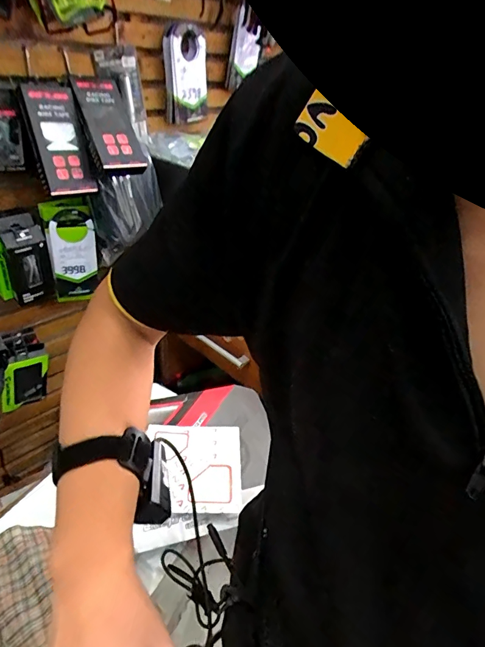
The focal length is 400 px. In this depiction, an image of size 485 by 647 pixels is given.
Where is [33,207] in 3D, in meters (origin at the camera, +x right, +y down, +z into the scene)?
(-0.479, -0.266, 0.919)

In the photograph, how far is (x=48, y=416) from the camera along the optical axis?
126.1 centimetres

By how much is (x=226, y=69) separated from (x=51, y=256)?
0.699 metres

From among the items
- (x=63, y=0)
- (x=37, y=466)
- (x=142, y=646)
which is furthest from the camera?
(x=37, y=466)

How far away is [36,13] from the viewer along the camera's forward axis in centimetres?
75.5

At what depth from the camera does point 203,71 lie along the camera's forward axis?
1.037 meters

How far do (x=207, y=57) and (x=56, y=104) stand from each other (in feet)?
1.507

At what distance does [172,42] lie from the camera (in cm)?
96.5

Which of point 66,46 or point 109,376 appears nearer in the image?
point 109,376

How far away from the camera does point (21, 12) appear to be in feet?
2.370

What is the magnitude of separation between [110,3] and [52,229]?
1.558ft

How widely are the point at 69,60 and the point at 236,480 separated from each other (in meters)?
0.896

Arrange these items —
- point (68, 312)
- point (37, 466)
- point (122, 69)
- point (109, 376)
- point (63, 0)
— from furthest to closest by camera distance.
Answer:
point (37, 466) → point (68, 312) → point (122, 69) → point (63, 0) → point (109, 376)

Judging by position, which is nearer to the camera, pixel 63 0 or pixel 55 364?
pixel 63 0

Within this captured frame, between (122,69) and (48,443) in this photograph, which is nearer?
(122,69)

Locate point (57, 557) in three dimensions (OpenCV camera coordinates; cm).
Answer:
(-12.8, 16.2, 27.8)

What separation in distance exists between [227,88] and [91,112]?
46.2cm

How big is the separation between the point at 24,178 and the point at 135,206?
231mm

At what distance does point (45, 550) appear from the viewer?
1.644 feet

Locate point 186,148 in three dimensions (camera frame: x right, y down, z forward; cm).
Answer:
(-14.1, -43.7, 100.6)

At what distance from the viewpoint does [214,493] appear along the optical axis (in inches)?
25.73

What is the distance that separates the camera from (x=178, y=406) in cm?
81.5

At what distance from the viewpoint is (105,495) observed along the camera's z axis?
11.81 inches
